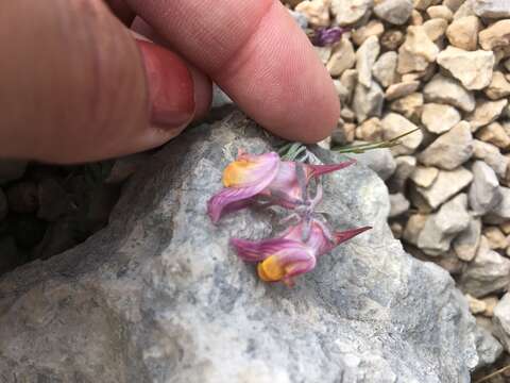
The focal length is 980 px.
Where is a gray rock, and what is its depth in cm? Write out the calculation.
Pixel: (445, 186)
Edge pixels: (423, 198), (470, 171)
Size in pixels = √((470 − 423)² + (198 − 171)²) = 54 px
Physical size ≈ 1.2 cm
Depth = focal length × physical size ÷ size in pixels = 980 × 1.2 ÷ 54 = 21.8 cm
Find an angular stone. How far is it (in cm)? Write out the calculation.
Pixel: (469, 66)
Edge pixels: (438, 54), (491, 76)
Size in pixels = √((491 − 438)² + (76 − 54)²) = 57 px
Physical size ≈ 1.3 cm
Depth = focal length × physical size ÷ size in pixels = 980 × 1.3 ÷ 57 = 22.4 cm
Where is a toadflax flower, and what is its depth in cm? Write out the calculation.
Pixel: (266, 183)
Edge pixels: (208, 201), (354, 162)
Size in pixels = √((354 − 208)² + (201 − 162)²) = 151 px
Physical size ≈ 2.3 cm
Depth = focal length × physical size ÷ size in pixels = 980 × 2.3 ÷ 151 = 14.9 cm
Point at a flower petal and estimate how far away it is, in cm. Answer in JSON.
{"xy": [260, 248], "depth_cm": 14.4}
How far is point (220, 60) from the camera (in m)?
0.17
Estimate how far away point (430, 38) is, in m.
0.23
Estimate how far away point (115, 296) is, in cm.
14.3
